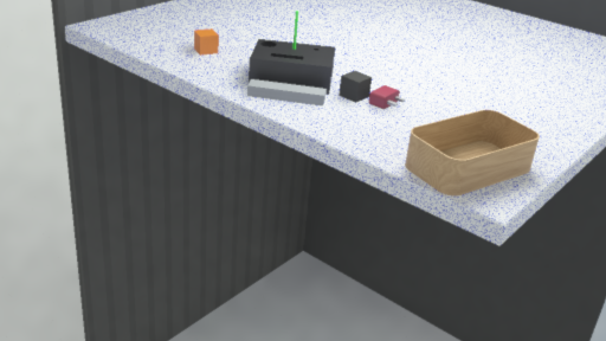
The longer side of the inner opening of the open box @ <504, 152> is 6.0 inches.
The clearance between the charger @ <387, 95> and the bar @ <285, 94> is 2.6 inches.
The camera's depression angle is 30 deg.
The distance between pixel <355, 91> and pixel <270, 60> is 5.4 inches.
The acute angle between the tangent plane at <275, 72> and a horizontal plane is 90 deg.
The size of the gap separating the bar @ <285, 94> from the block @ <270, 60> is 0.5 inches.
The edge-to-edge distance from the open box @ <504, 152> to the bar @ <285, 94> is 7.2 inches.
